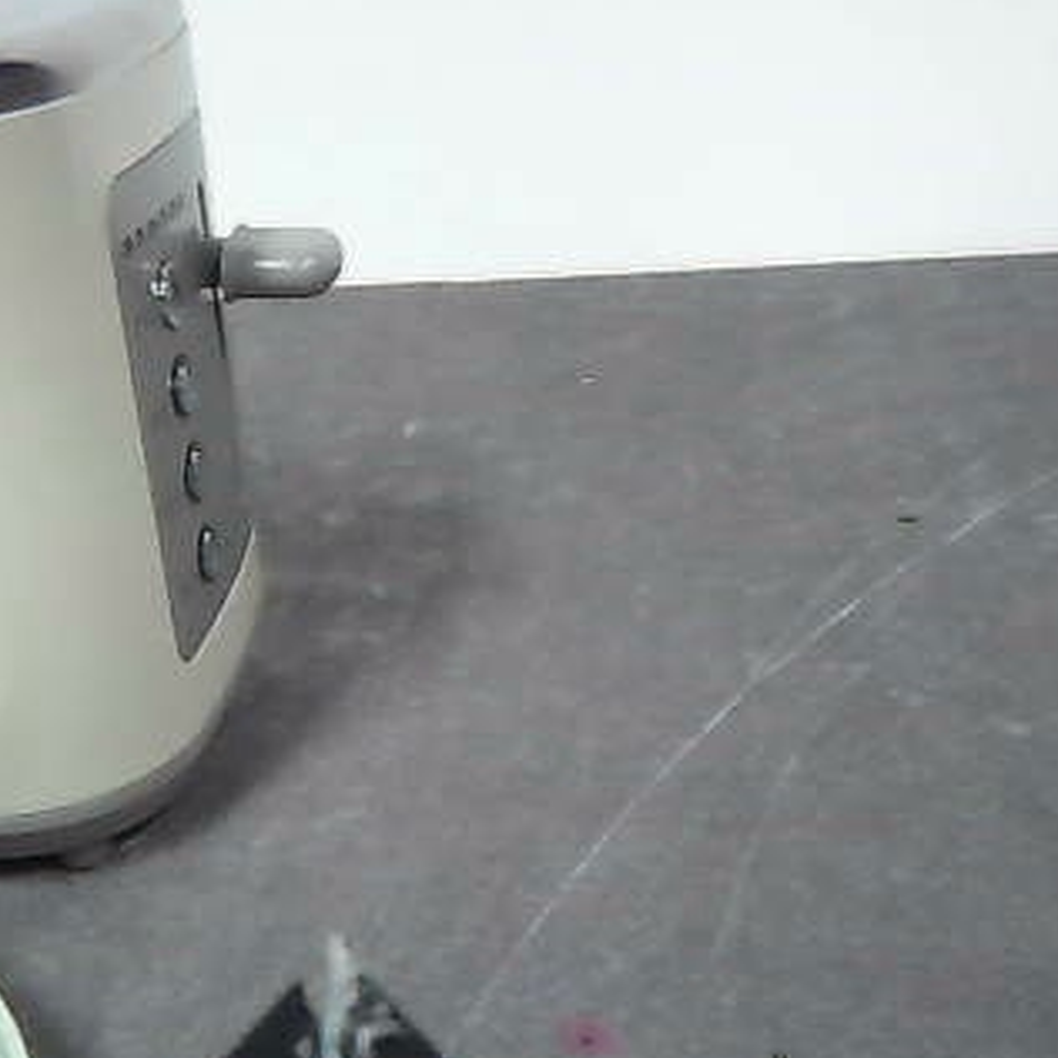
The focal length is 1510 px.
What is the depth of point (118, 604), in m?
0.332
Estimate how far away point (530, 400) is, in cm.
60.8
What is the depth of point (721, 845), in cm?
35.1
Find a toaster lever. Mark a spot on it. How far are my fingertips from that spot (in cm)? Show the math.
Where the fingertips would meet: at (333, 1019), depth ~ 13.4 cm
Toaster lever: at (266, 262), depth ~ 36.0 cm
Forward = object depth - fingertip depth = 36.0 - 13.4 = 22.6 cm
Right of the fingertips ~ -1.6 cm
Down from the fingertips ~ -13.7 cm
Total distance = sqrt(forward**2 + right**2 + down**2) = sqrt(22.6**2 + (-1.6)**2 + (-13.7)**2) = 26.5 cm
